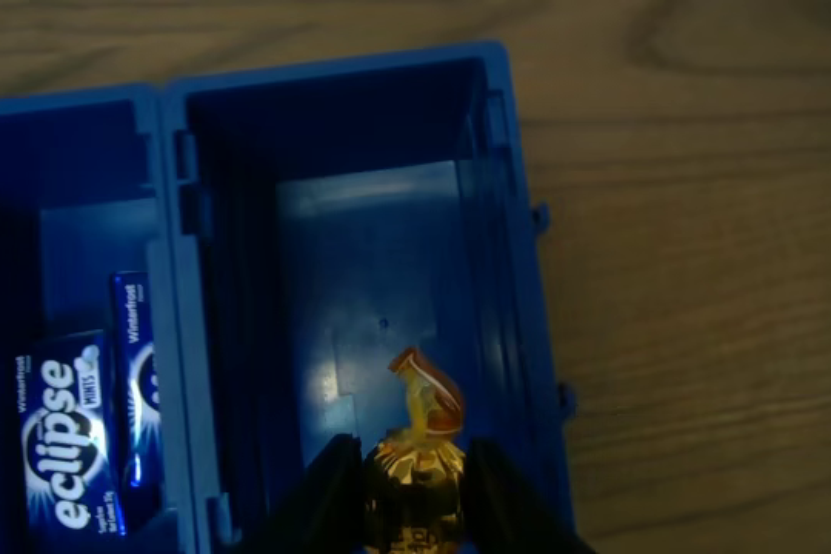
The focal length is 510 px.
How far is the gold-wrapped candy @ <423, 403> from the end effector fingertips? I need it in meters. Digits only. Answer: 0.012
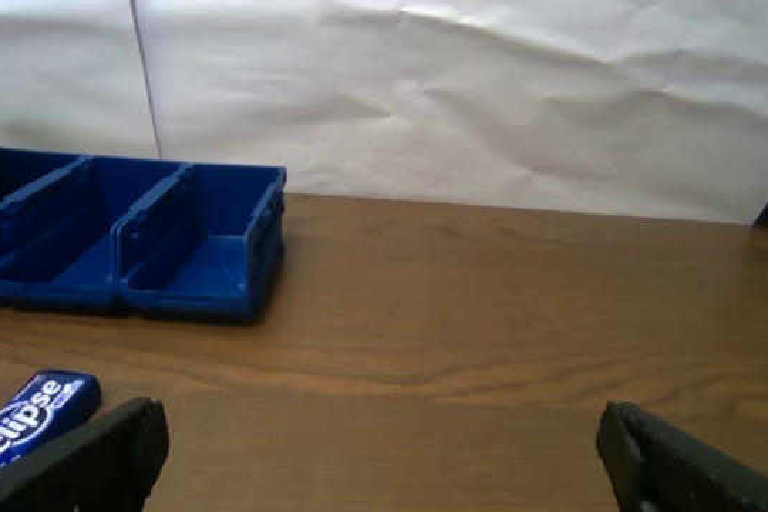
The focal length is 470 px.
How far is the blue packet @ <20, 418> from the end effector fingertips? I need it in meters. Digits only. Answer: 0.242
